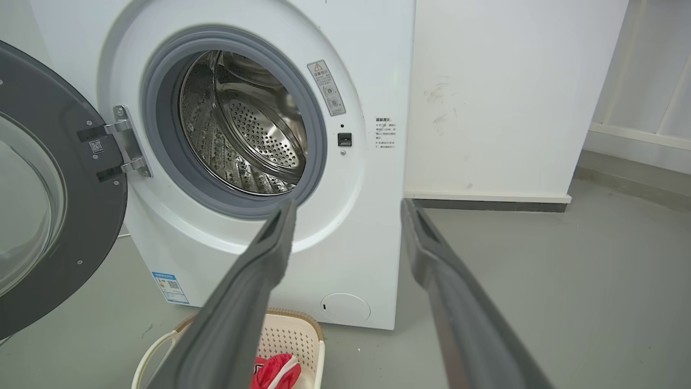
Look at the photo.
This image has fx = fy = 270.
pixel of the white wall: x=513, y=97
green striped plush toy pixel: no green striped plush toy in view
further back: the point at x=419, y=322 or the point at x=528, y=38: the point at x=528, y=38
